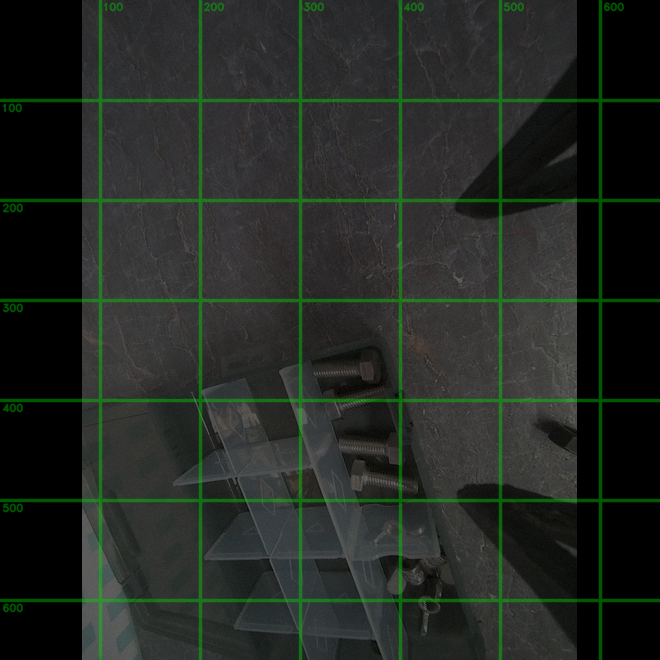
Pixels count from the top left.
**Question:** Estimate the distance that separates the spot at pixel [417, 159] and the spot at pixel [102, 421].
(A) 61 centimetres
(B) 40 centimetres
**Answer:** B

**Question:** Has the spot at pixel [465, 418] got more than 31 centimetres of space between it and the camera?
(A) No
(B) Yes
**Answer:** A

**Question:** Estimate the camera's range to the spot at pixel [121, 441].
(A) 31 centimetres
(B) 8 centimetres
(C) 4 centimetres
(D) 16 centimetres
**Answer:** A

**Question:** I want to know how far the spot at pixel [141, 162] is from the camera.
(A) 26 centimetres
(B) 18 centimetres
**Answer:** A

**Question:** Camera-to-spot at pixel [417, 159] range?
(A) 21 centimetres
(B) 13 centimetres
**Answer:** A

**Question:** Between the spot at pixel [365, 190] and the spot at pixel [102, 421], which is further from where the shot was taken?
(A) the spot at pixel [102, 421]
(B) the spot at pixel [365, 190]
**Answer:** A

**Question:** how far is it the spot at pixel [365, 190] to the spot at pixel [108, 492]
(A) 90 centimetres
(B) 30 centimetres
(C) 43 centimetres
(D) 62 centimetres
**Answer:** C

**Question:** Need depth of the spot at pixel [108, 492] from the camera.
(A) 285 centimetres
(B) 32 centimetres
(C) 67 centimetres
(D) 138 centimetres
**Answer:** B

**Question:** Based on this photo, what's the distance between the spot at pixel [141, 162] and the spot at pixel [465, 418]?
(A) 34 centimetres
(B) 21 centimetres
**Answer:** A

